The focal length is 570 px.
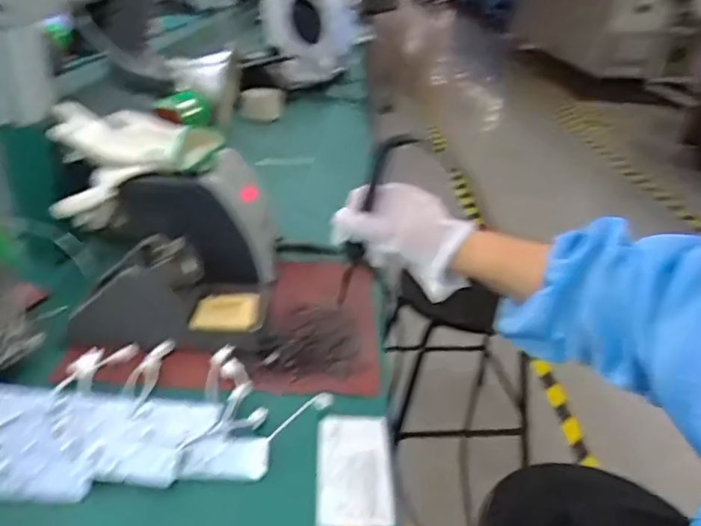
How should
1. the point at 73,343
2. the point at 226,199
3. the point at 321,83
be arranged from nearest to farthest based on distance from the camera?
the point at 73,343, the point at 226,199, the point at 321,83

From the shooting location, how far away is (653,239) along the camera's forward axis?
426 millimetres

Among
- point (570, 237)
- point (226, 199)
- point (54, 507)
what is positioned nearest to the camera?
point (54, 507)

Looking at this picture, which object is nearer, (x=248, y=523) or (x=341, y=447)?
(x=248, y=523)

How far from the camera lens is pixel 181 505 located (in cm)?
39.1

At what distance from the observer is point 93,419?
423 millimetres

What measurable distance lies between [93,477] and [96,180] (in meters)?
0.308

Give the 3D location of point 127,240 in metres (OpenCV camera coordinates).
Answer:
(-0.234, -0.024, 0.598)

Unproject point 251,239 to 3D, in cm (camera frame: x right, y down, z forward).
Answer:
(-10.6, -2.5, 61.1)

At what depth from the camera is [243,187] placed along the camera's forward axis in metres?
0.618

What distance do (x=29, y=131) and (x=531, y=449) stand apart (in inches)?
50.18

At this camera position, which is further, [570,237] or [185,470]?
[570,237]

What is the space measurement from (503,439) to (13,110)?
3.713ft

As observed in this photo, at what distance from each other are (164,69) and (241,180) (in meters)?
0.571

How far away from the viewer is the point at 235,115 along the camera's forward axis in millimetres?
1201

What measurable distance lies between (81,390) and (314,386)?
0.607 feet

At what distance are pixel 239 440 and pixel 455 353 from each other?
1194mm

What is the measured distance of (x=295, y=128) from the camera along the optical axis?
1.380 m

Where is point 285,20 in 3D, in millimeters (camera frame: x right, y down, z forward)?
(-168, -621, 1461)

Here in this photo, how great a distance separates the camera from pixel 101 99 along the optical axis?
45.30 inches

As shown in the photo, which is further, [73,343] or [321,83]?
[321,83]

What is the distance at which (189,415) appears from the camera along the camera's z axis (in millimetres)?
434

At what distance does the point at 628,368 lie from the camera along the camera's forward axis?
42.1 cm
